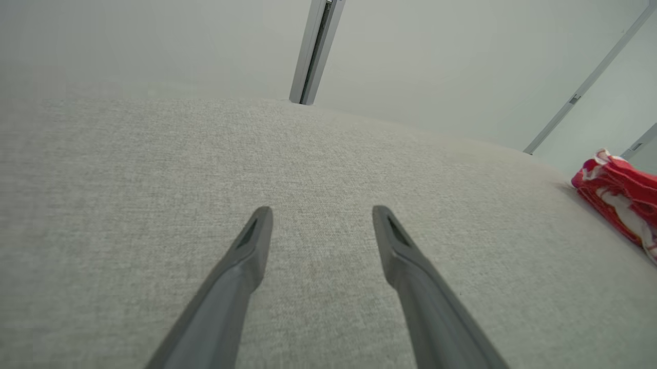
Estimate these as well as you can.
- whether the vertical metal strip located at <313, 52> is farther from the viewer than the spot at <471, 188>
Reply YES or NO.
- YES
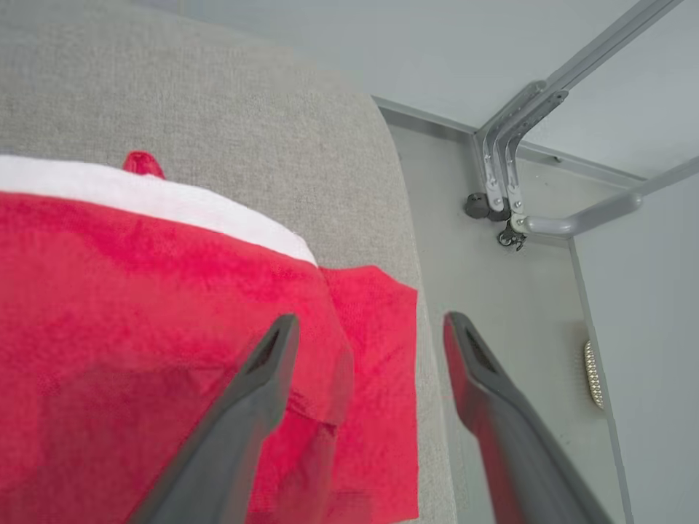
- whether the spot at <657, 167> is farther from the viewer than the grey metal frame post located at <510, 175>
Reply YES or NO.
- YES
